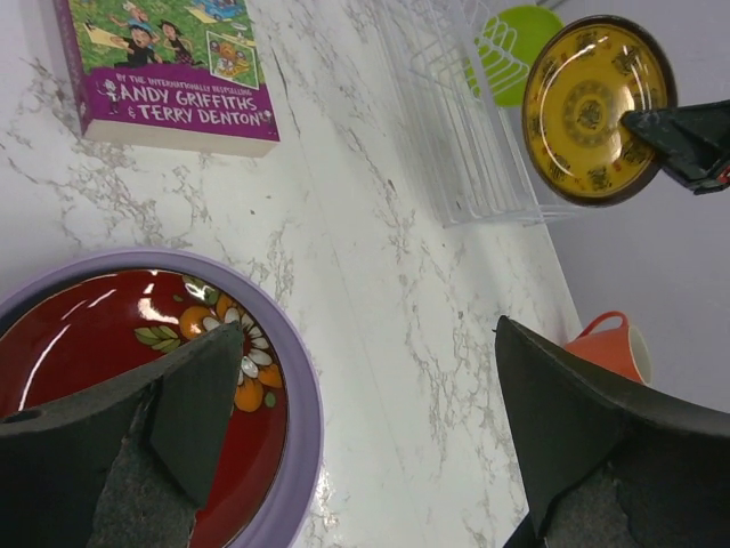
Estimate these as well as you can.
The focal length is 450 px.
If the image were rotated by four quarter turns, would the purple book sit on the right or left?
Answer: left
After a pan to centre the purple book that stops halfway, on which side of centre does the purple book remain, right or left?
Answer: left
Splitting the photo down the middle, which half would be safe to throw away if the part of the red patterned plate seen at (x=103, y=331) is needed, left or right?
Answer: right
